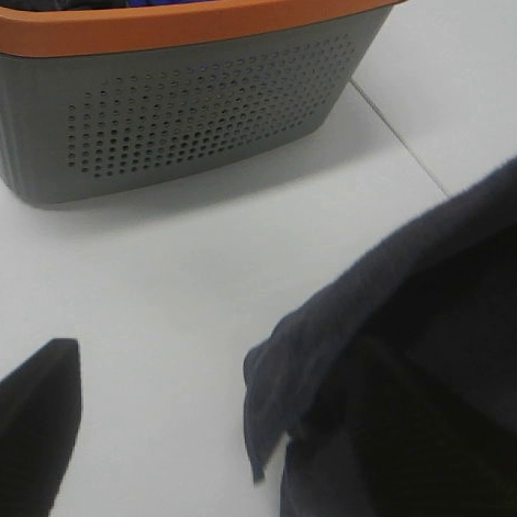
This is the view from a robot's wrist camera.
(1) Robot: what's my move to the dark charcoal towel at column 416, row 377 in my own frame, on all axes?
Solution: I'd say 35 millimeters to the right, 14 millimeters up and 20 millimeters back.
